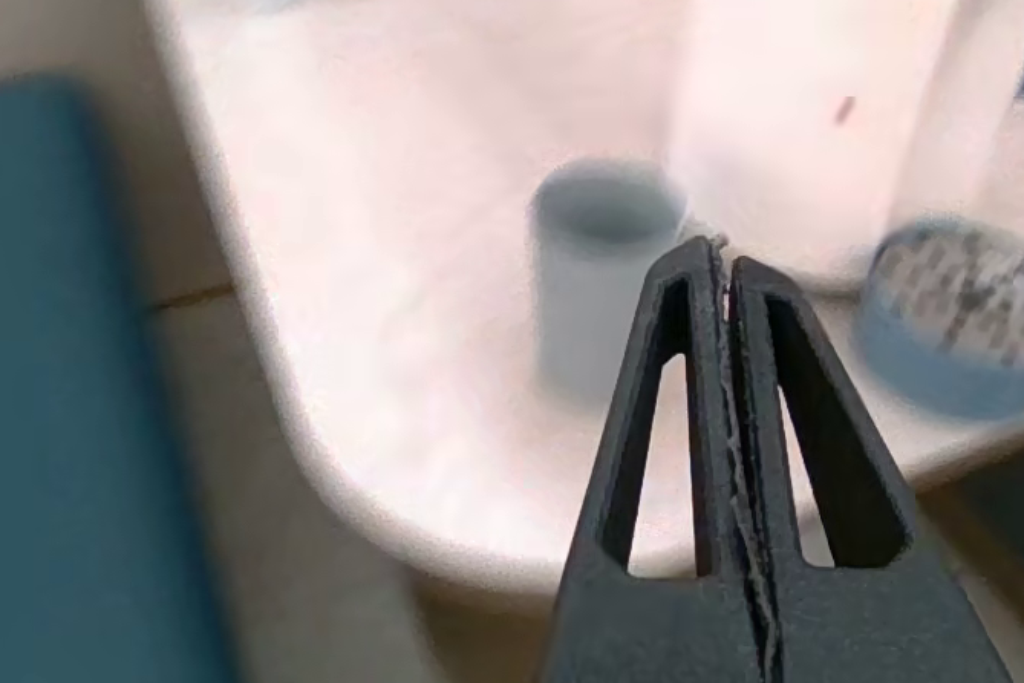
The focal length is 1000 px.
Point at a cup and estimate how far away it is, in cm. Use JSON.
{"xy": [596, 265], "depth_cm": 46.5}
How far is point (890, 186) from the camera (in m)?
0.565
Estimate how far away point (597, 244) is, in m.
0.518
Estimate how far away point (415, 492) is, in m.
0.486
